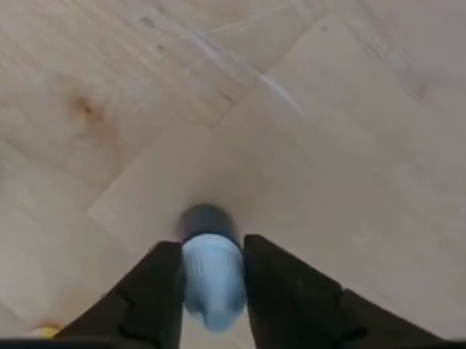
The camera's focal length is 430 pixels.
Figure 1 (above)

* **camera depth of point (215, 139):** 12.9 cm
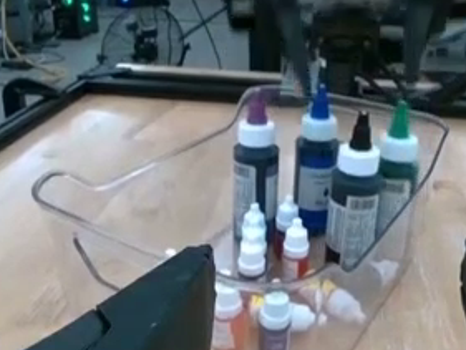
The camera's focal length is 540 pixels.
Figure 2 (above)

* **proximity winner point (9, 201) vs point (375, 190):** Point (375, 190)
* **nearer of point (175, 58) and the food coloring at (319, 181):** The food coloring at (319, 181)
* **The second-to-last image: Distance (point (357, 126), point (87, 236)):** 9.0 cm
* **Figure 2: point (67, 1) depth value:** 373.3 cm
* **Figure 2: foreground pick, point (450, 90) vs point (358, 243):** Point (358, 243)
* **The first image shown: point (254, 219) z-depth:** 13.5 cm
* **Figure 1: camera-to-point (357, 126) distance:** 13.0 cm
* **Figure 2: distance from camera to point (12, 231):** 45.3 cm
